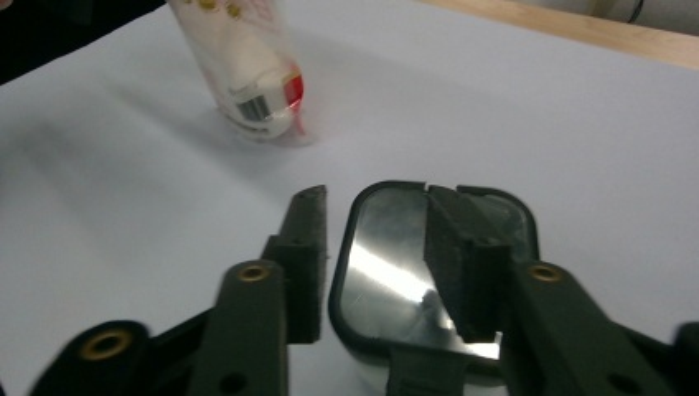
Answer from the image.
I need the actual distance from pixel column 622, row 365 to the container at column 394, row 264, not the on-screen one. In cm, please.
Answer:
approximately 8.9 cm
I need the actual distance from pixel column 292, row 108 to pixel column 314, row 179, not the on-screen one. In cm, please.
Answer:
approximately 5.7 cm
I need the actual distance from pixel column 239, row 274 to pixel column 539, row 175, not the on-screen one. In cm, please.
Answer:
approximately 24.0 cm
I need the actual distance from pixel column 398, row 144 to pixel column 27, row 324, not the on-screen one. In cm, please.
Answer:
approximately 28.8 cm
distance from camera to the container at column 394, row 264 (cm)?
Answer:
approximately 13.6 cm
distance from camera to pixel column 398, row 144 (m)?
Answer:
approximately 0.289 m
